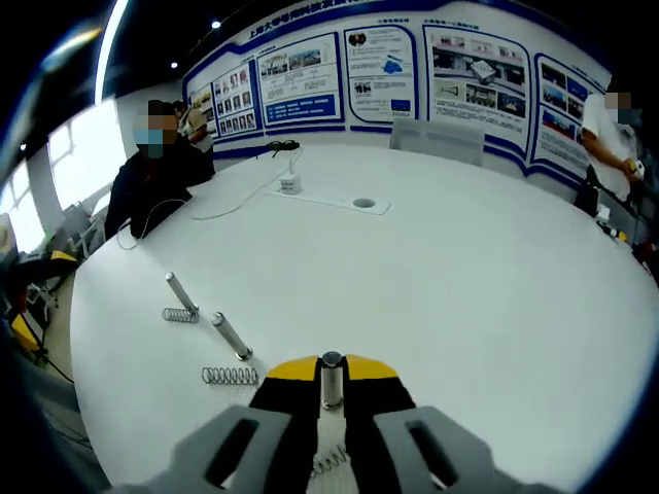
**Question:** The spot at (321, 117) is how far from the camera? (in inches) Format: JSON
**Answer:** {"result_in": 79.3}

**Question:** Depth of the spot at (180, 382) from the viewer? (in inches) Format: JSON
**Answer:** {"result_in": 5.6}

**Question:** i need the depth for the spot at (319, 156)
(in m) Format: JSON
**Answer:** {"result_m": 0.758}

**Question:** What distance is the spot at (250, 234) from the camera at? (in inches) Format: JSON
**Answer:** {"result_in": 13.4}

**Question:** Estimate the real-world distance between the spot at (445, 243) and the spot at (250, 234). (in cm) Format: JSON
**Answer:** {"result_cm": 30.7}

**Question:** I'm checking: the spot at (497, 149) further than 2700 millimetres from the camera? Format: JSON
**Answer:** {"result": false}

